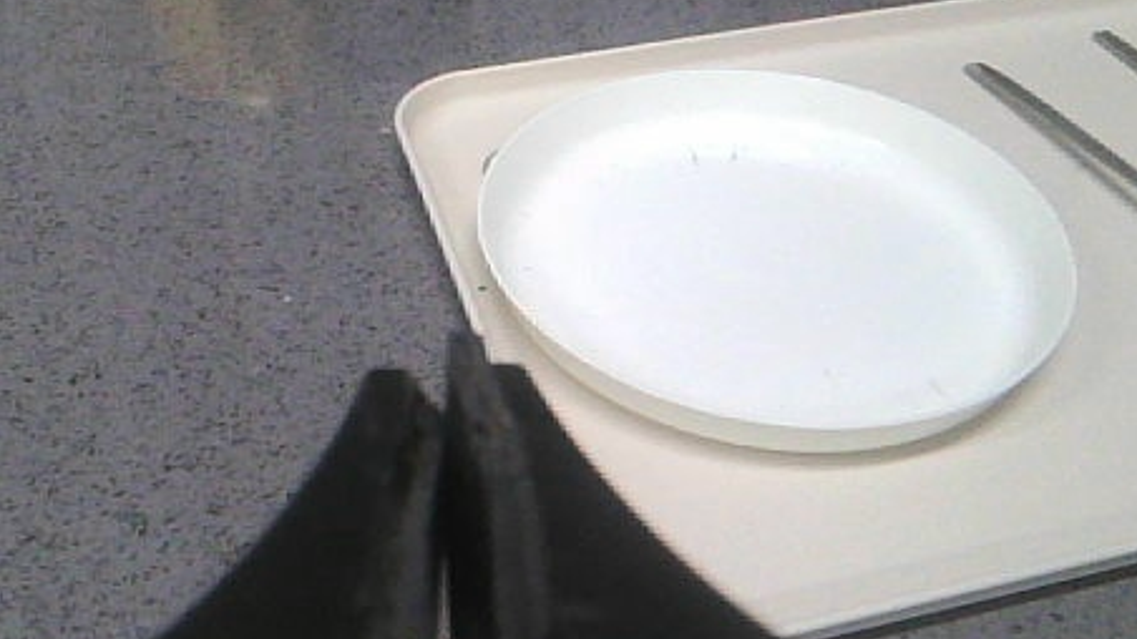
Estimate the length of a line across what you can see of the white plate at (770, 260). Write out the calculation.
Physical size: about 18.2 cm
Opposite edges: (480, 211), (1073, 310)
Size in pixels = sqrt((1073 - 480)^2 + (310 - 211)^2) = 601 px
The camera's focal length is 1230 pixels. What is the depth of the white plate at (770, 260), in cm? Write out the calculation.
Depth = focal length * physical size / size in pixels = 1230 * 18.2 / 601 = 37.2 cm
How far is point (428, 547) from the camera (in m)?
0.101
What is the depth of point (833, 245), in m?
0.413
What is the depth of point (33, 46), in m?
0.547
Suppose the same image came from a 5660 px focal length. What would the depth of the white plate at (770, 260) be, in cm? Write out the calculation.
Depth = focal length * physical size / size in pixels = 5660 * 18.2 / 601 = 171.4 cm
